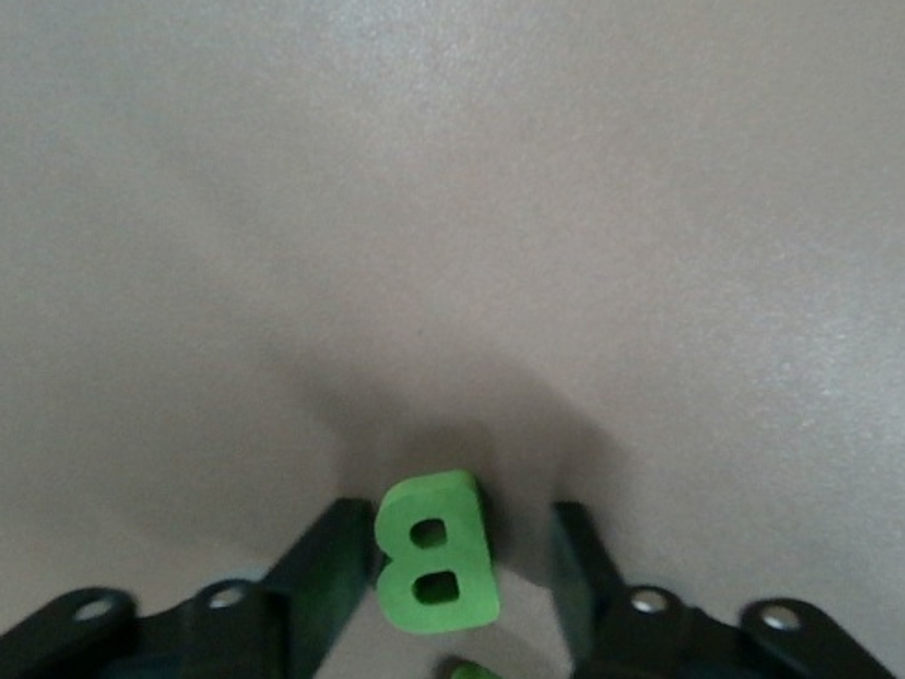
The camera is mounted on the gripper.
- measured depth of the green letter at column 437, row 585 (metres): 0.153
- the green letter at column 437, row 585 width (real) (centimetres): 2.1
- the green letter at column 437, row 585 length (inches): 1.3
